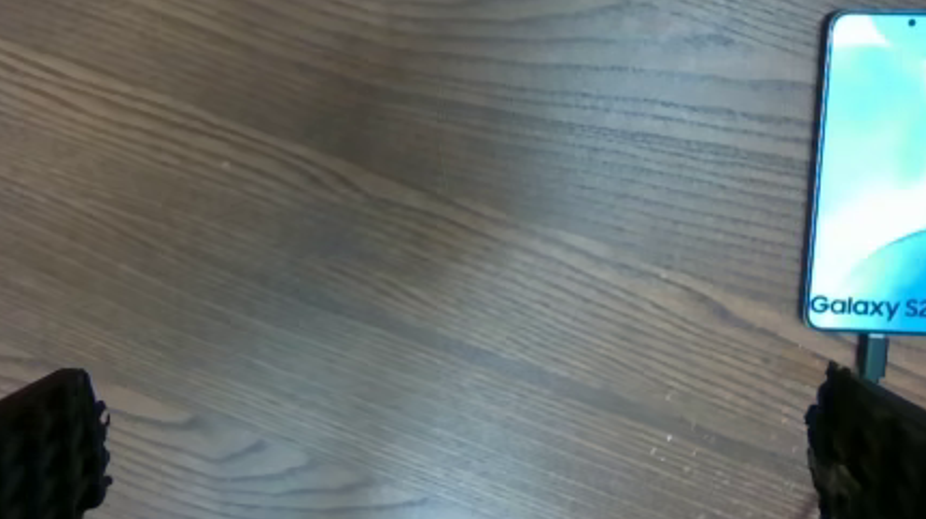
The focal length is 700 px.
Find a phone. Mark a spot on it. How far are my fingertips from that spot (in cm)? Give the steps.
Where the fingertips would meet: at (431, 413), depth ~ 9.5 cm
Phone: at (907, 59), depth ~ 32.9 cm
Ahead = object depth - fingertip depth = 32.9 - 9.5 = 23.4 cm
Right of the fingertips ~ 22.3 cm
Down from the fingertips ~ -8.4 cm
Distance = sqrt(ahead**2 + right**2 + down**2) = sqrt(23.4**2 + 22.3**2 + (-8.4)**2) = 33.4 cm
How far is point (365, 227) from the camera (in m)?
0.363
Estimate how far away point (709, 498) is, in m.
0.369
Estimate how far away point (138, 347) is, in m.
0.380
